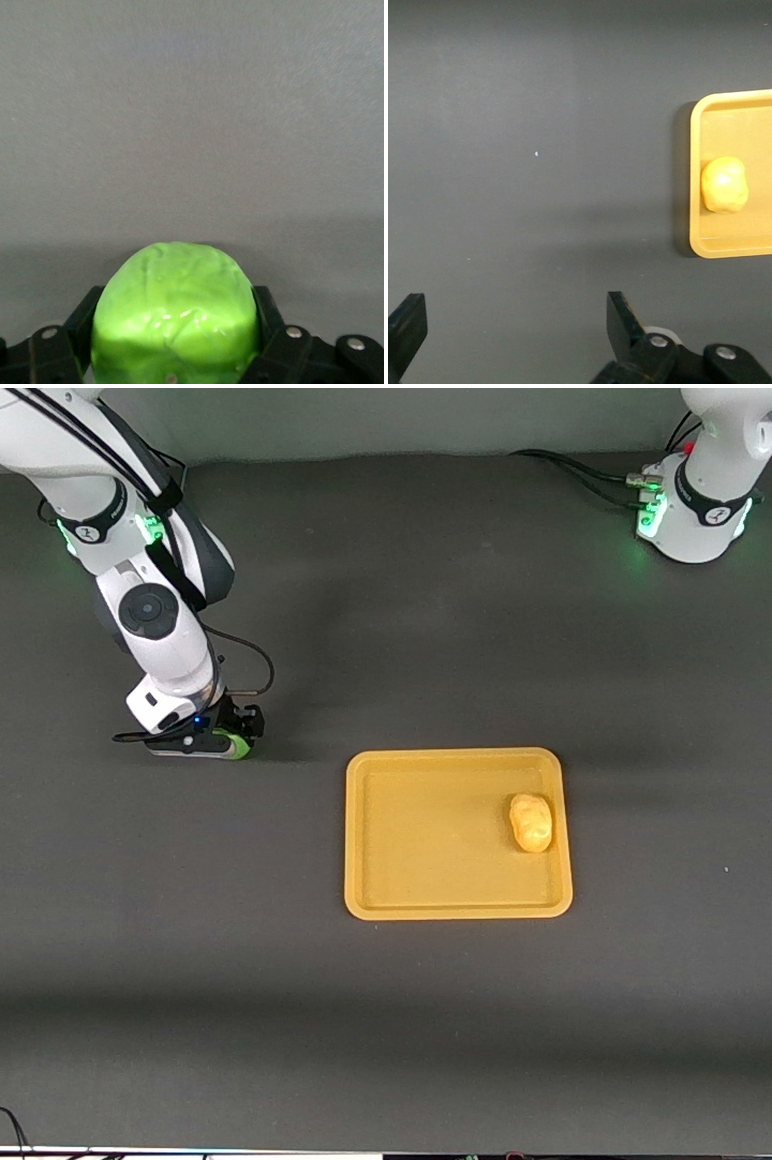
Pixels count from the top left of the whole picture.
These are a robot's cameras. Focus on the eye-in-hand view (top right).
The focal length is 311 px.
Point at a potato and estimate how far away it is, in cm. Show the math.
Position in the image: (723, 185)
Edges: (724, 156), (724, 213)
Apparent span = 213 − 156 = 57 px
Real span ≈ 8.8 cm
Distance from the camera = focal length × real span / apparent span = 311 × 8.8 / 57 = 48.0 cm
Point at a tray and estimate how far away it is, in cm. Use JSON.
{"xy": [725, 249], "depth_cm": 50.3}
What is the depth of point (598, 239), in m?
0.530
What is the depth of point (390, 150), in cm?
51.0
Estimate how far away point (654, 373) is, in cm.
8.8
